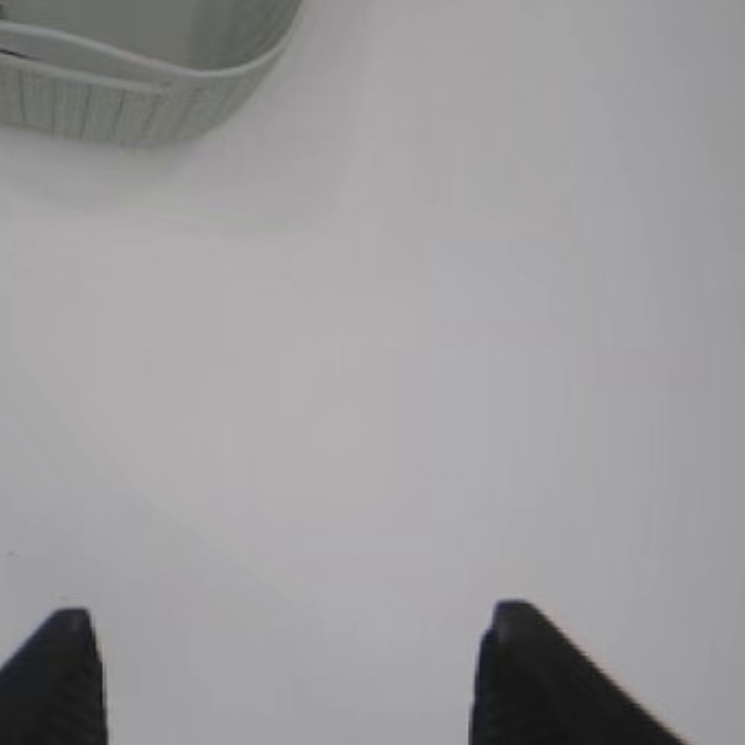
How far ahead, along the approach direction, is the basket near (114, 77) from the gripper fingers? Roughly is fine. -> Approx. 25 centimeters.
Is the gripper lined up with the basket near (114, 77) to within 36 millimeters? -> Nope.
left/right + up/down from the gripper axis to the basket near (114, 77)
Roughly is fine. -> 5 centimeters left and 3 centimeters up.
